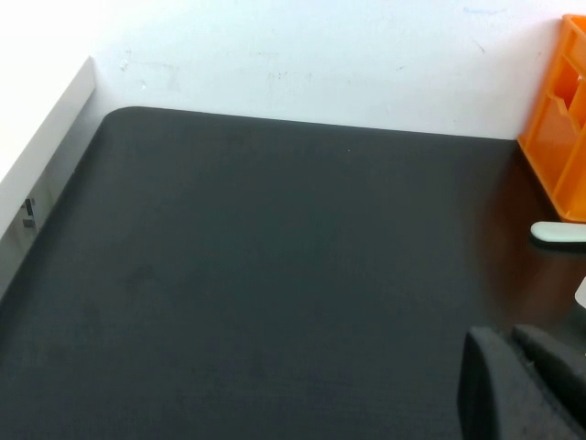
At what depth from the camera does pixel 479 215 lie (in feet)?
1.520

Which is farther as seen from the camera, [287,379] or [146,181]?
[146,181]

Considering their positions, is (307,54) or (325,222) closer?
(325,222)

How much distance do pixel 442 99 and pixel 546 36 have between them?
10.2 centimetres

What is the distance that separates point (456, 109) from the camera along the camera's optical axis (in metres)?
0.544

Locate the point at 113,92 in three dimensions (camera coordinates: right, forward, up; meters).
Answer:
(-0.177, 0.557, 0.136)

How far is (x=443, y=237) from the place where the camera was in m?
0.438

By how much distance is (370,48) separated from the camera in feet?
1.679

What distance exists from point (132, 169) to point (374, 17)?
0.252 m

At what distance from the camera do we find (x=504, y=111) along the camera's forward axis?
54.2 cm

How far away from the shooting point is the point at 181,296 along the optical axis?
0.369 m

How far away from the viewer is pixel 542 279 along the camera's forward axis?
41.1cm

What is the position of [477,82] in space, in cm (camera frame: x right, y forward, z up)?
(17.7, 52.6, 13.7)

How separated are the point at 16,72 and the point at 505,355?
52.0 centimetres

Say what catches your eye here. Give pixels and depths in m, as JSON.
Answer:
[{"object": "holder", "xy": [558, 137], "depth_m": 0.479}]

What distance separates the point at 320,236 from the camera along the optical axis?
42.5 centimetres

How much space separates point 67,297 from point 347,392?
0.618ft

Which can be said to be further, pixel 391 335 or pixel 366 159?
pixel 366 159
